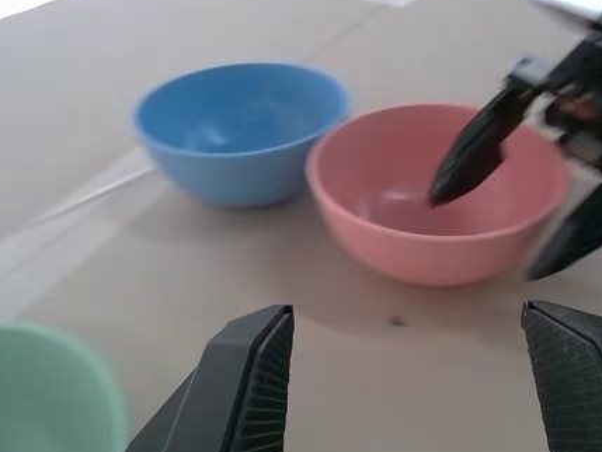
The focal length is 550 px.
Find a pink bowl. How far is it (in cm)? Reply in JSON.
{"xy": [369, 171], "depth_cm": 33.9}
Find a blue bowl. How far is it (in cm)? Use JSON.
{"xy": [229, 131], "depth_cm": 40.5}
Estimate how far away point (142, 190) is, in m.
0.385
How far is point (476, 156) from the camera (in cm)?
29.8
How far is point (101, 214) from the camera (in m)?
0.365
